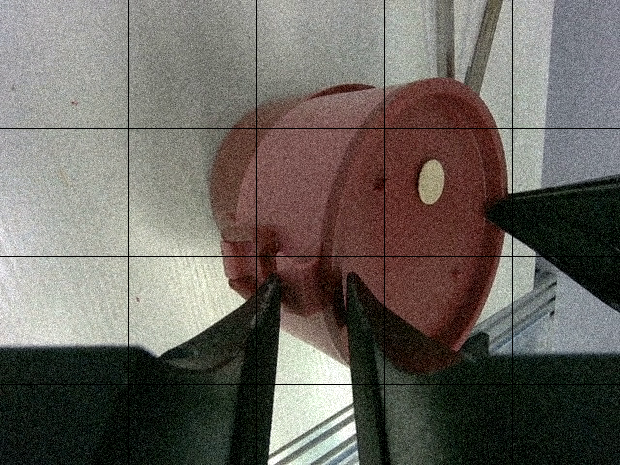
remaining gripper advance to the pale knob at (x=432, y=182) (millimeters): 59
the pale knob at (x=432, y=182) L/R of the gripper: right
